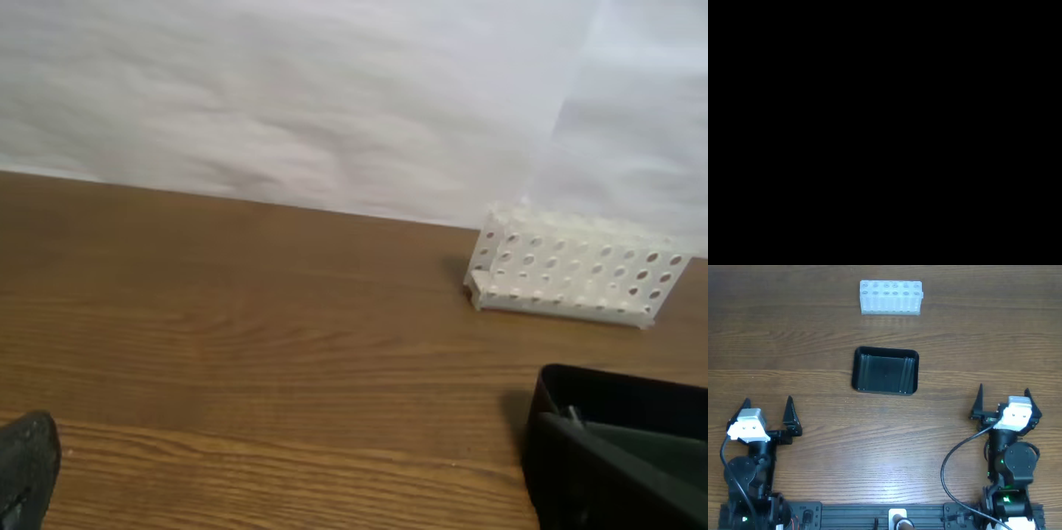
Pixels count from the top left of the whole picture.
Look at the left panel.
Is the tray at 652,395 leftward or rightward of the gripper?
right
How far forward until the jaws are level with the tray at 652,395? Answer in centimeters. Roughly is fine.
21
